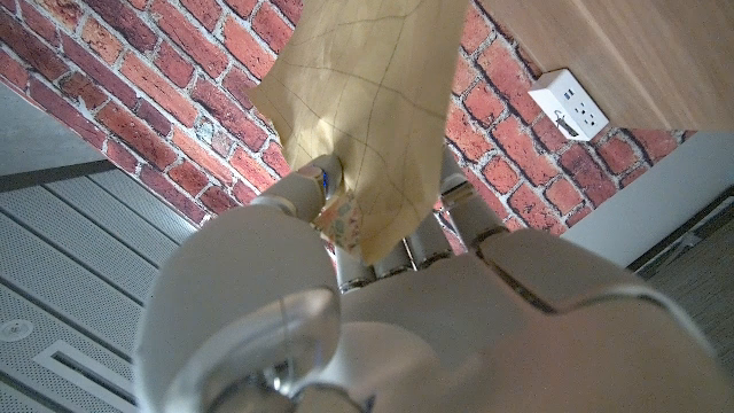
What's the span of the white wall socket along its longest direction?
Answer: 15.0 centimeters
